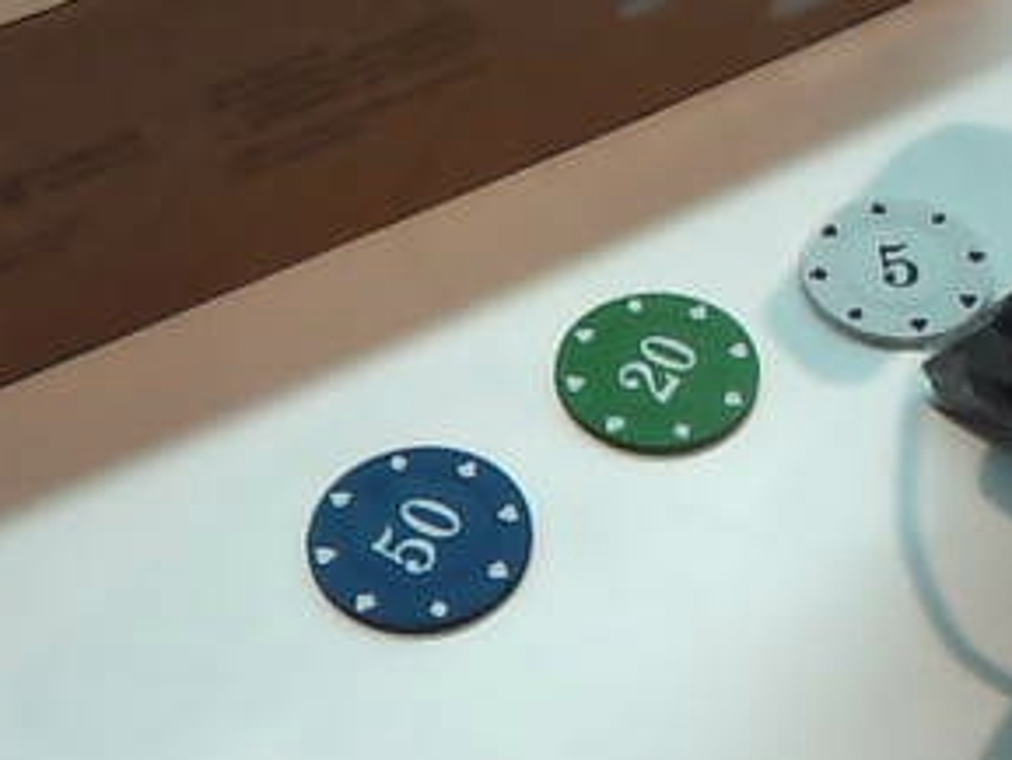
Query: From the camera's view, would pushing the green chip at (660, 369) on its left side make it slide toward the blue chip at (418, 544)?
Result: no
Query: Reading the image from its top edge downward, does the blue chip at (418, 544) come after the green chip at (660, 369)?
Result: yes
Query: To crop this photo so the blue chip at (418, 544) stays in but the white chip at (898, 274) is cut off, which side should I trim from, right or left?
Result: right
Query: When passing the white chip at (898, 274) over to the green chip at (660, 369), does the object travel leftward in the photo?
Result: yes
